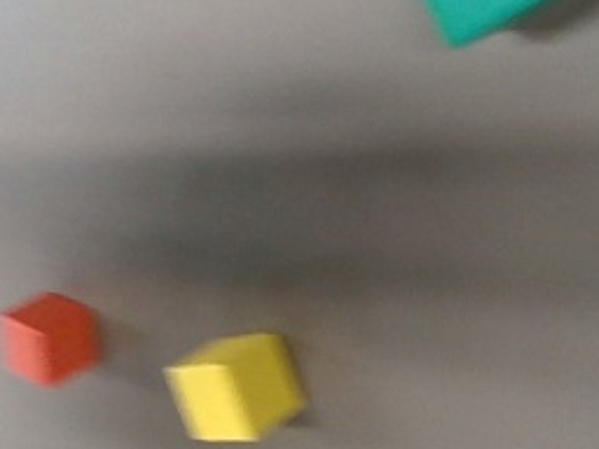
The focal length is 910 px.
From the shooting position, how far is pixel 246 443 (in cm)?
61.0

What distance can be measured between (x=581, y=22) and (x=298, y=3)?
0.143 meters

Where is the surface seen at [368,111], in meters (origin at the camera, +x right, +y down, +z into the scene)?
(0.033, -0.056, 0.468)

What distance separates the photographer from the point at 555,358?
448mm

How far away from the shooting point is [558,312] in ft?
1.445

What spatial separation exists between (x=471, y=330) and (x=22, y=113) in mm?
362

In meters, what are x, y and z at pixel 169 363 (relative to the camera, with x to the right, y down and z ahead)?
(-0.093, 0.099, 0.633)

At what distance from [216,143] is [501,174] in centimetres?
17.7

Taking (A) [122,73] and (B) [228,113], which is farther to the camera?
(A) [122,73]

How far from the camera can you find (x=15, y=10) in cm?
61.3

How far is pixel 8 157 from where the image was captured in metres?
0.674

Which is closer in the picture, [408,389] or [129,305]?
[408,389]

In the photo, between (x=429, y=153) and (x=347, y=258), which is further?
(x=347, y=258)

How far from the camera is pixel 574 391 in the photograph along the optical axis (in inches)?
17.61

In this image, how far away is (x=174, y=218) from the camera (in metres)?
0.580

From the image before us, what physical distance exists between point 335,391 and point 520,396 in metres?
0.118

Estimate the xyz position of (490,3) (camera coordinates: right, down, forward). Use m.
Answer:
(0.070, -0.082, 0.357)

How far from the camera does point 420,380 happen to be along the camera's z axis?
1.648ft

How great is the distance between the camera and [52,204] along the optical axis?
658mm

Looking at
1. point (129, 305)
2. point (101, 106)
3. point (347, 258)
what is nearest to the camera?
point (347, 258)

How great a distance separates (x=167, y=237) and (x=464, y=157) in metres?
0.224

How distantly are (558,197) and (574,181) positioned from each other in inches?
0.44

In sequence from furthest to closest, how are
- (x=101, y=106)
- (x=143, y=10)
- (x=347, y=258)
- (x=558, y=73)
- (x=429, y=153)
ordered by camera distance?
(x=101, y=106), (x=143, y=10), (x=347, y=258), (x=429, y=153), (x=558, y=73)
